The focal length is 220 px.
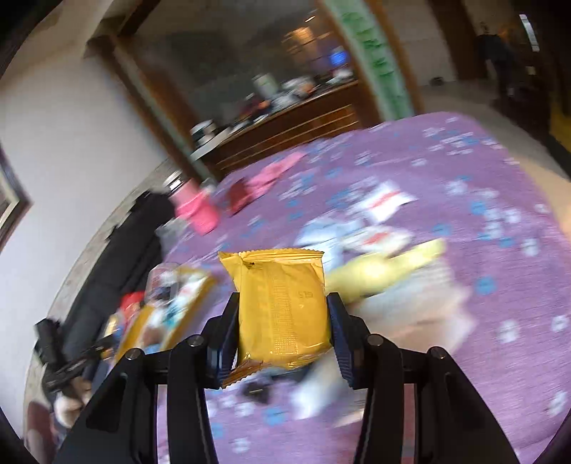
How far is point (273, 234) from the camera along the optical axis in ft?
1.367

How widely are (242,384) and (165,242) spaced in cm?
103.6

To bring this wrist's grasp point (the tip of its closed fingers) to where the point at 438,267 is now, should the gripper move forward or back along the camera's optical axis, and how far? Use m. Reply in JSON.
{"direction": "forward", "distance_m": 0.058}

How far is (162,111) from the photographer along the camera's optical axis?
118.7 cm

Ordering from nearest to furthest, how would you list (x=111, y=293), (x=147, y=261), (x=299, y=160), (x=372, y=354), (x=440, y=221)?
(x=372, y=354), (x=440, y=221), (x=299, y=160), (x=111, y=293), (x=147, y=261)

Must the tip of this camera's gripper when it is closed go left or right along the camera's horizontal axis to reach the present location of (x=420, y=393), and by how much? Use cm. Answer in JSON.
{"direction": "right", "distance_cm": 4.7}

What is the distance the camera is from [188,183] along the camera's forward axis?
517mm

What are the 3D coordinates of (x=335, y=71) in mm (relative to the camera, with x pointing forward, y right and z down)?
(880, 266, -890)

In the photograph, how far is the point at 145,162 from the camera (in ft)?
4.996

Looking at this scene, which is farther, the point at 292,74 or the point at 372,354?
the point at 292,74

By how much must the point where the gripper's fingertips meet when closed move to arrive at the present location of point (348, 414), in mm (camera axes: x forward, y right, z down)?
(22, 58, 127)

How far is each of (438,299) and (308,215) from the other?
11.09 inches

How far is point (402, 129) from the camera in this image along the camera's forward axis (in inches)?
17.93

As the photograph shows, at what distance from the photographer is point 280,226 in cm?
42.4

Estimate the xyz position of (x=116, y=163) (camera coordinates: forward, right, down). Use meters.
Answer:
(1.285, -1.345, -0.613)

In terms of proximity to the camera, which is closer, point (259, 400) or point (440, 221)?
point (259, 400)

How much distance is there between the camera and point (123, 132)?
132.2 cm

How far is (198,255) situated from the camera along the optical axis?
51.7 centimetres

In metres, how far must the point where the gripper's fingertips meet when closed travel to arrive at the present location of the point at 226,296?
0.250

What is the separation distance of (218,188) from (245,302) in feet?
2.488

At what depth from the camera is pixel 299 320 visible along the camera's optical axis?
3.84 inches

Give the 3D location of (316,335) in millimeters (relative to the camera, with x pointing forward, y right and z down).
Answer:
(94, 15, 44)

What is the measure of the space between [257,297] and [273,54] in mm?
1404

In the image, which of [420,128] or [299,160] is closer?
[420,128]

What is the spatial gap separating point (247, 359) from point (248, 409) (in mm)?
187

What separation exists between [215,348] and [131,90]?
201.6 centimetres

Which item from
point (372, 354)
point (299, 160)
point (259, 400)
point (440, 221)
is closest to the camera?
point (372, 354)
